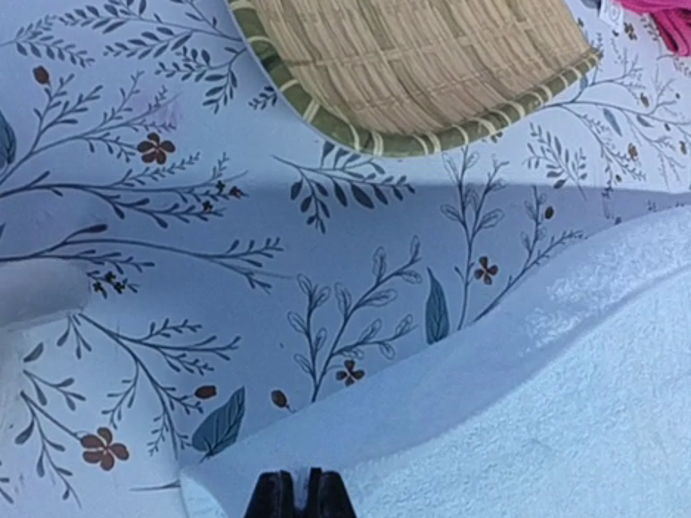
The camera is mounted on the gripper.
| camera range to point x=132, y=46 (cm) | 20 |
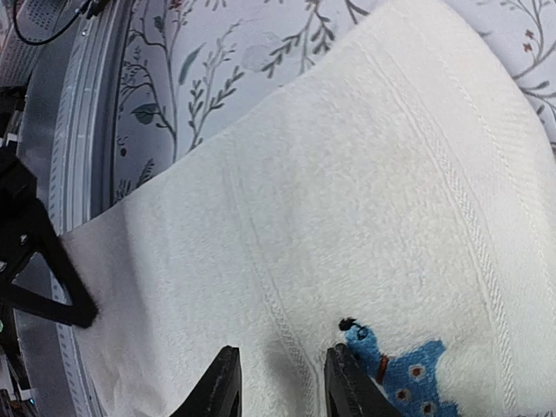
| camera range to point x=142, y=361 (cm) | 14 |
